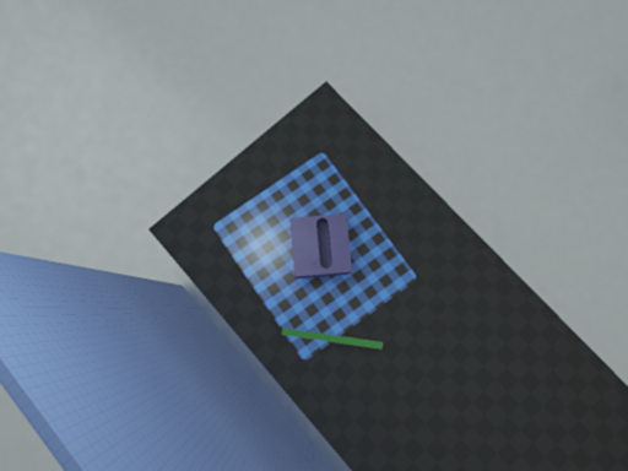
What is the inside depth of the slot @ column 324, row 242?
4.7 centimeters.
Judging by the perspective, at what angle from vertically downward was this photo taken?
10 deg.
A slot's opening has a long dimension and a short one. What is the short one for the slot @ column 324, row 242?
3.2 centimeters.
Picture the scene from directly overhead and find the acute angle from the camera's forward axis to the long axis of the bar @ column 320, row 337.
81 deg.
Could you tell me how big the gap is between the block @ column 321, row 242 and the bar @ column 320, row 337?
13.7 centimeters.
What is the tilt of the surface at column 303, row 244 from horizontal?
0 deg.
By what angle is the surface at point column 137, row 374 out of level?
90 deg.
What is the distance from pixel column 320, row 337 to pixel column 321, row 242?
25.9 centimeters.
